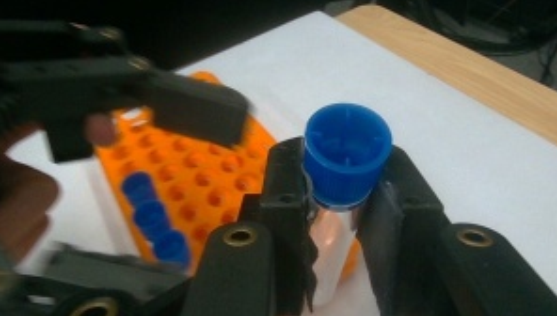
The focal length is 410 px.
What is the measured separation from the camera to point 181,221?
0.28 meters

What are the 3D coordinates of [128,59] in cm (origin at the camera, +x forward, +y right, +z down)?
(16.0, -5.8, -3.8)

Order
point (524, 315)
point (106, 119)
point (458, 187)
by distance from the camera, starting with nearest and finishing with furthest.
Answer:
1. point (524, 315)
2. point (106, 119)
3. point (458, 187)

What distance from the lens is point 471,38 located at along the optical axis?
1446 millimetres

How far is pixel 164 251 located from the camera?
188 millimetres

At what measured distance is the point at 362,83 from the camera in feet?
1.45

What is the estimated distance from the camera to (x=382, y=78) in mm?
444

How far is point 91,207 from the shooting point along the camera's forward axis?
0.36 meters

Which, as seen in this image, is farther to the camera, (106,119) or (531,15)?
(531,15)

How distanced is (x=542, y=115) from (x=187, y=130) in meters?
0.39

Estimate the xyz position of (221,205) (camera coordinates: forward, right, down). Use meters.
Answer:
(0.294, -0.040, 0.034)

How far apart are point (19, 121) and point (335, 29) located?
439mm

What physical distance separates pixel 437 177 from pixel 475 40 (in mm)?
1330

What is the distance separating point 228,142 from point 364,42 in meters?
0.38

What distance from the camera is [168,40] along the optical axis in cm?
105.2

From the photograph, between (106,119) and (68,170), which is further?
(68,170)

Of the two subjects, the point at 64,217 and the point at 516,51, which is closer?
the point at 64,217

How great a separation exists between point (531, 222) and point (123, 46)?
301mm

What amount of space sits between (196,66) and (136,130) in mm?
173

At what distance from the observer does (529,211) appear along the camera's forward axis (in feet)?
1.01

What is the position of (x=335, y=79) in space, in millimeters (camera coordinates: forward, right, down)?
(452, 64, -87)

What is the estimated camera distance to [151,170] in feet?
1.05

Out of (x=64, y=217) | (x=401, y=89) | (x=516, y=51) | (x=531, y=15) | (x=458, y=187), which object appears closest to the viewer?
(x=458, y=187)
